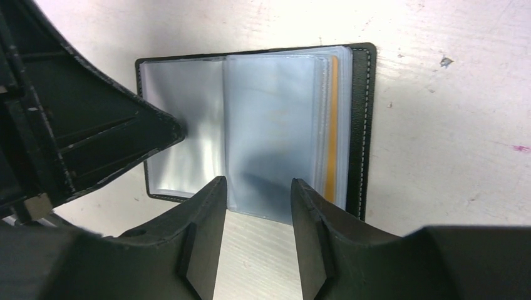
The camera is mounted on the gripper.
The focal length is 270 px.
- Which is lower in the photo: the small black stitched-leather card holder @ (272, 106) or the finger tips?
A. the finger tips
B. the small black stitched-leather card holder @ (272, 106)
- A
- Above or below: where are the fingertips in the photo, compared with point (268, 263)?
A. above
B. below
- A
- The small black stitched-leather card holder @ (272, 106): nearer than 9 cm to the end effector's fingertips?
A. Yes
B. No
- A
